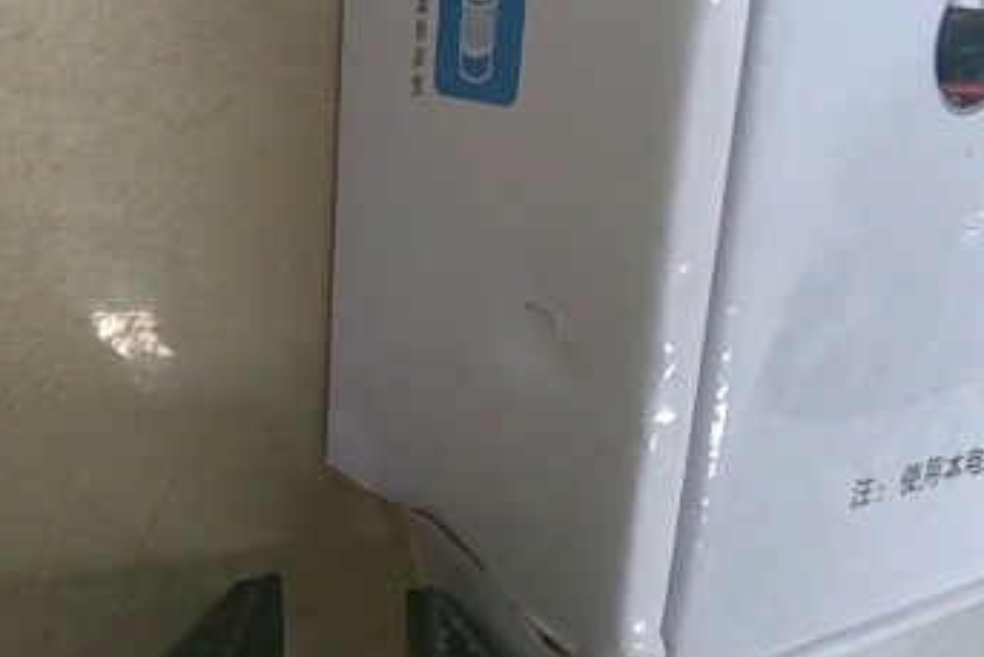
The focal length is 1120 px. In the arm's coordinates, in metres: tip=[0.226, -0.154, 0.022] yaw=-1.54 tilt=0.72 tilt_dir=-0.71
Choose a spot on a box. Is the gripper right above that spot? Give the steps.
Box: at (824, 210)
Where the gripper would land: (300, 566)
Error right in the image ≈ 0.024 m
Error up in the image ≈ 0.056 m
Image right, in the arm's axes = (cos(yaw), sin(yaw)) = (cos(-1.54), sin(-1.54)) = (0.031, -1.000)
Image up, in the arm's axes = (-sin(yaw), cos(yaw)) = (1.000, 0.031)
Move = error right · image right + error up · image up = 0.024 · (0.031, -1.000) + 0.056 · (1.000, 0.031) = (0.057, -0.022) m
New position = tip + move = (0.226, -0.154) + (0.057, -0.022) = (0.283, -0.176) m
Length of the move = √(0.057² + (-0.022)²) = 0.061 m
Lined up (within 0.02 m)? 0.061 ≥ 0.02, so no
